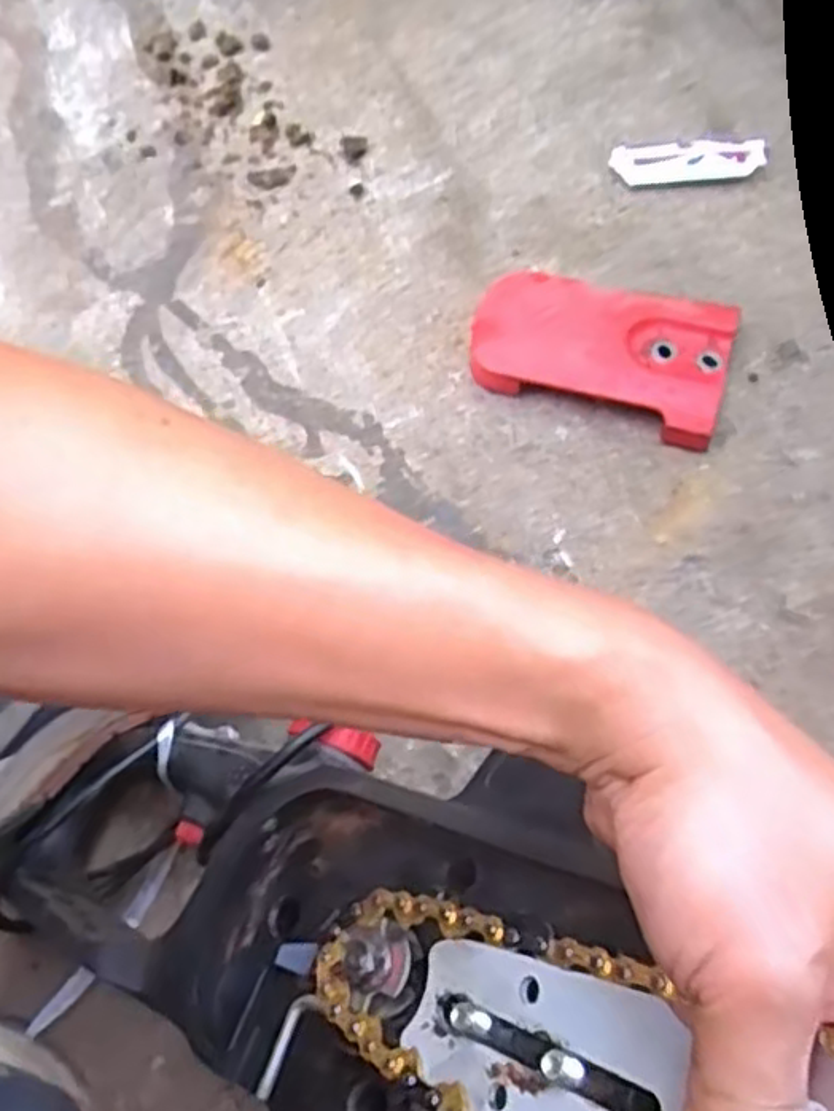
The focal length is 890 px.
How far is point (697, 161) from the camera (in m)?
0.665
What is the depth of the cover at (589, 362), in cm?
59.9
